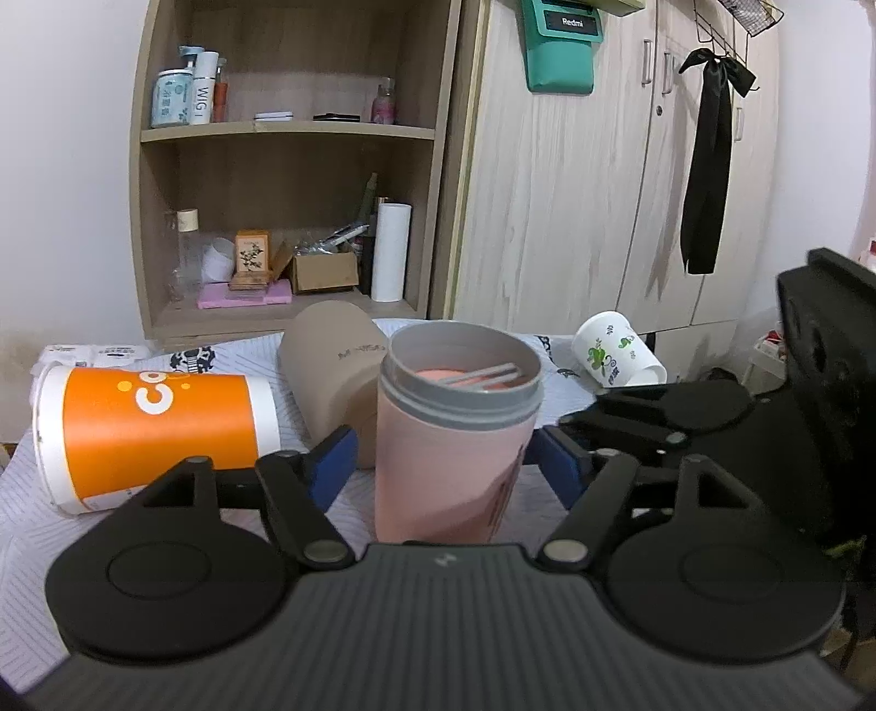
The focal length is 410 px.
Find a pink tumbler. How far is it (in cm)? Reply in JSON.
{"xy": [454, 435], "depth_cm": 12.7}
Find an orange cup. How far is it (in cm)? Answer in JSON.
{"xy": [108, 430], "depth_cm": 14.0}
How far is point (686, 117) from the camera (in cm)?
67.3
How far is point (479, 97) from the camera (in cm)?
52.2
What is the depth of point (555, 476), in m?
0.12
